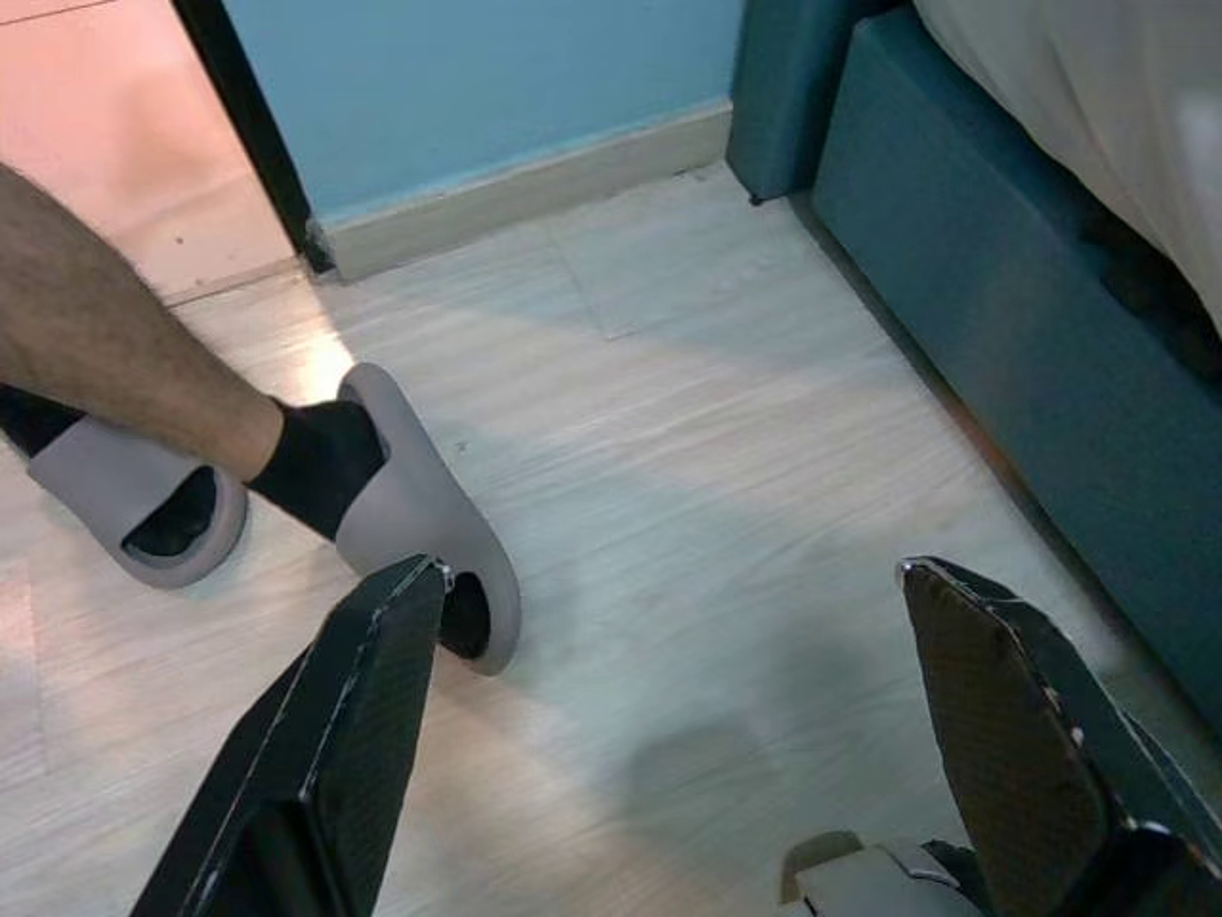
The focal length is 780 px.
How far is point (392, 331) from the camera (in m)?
0.732
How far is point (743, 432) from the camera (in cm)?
69.1
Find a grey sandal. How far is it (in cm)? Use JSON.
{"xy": [413, 511], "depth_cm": 54.2}
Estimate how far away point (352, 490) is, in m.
0.550
